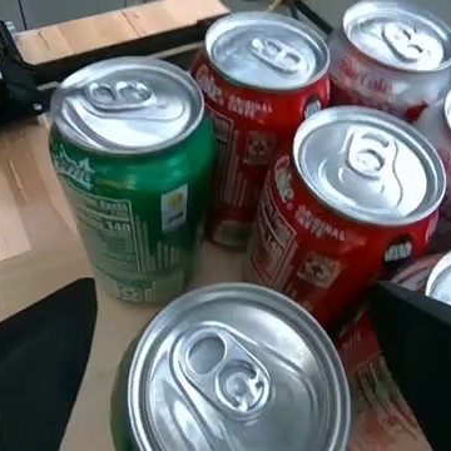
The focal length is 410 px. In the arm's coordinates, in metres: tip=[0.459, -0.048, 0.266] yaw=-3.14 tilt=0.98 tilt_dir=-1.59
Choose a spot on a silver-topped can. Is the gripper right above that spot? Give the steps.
Silver-topped can: pixel (227, 363)
Where the gripper would land: (243, 295)
Error right in the picture ≈ -0.005 m
Error up in the picture ≈ -0.018 m
Picture right, in the arm's axes = (cos(yaw), sin(yaw)) = (cos(-3.14), sin(-3.14)) = (-1.000, -0.002)
Picture up, in the arm's axes = (-sin(yaw), cos(yaw)) = (0.002, -1.000)
Move = error right * picture right + error up * picture up = -0.005 * (-1.000, -0.002) + (-0.018) * (0.002, -1.000) = (0.005, 0.018) m
Target = tip + move = (0.459, -0.048) + (0.005, 0.018) = (0.464, -0.030) m
Length of the move = sqrt(0.005^2 + 0.018^2) = 0.019 m
Lined up (within 0.02 m)? 0.019 < 0.02, so yes
